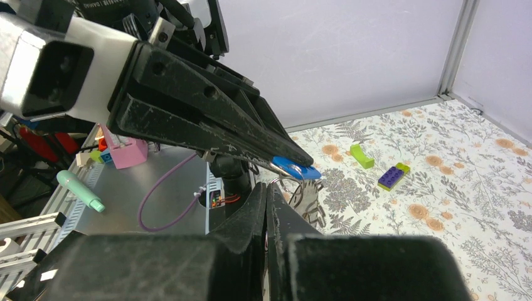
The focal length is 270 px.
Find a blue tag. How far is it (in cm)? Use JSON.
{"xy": [311, 174], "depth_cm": 17.3}
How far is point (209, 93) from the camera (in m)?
0.17
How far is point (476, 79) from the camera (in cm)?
84.7
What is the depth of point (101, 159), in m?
0.87
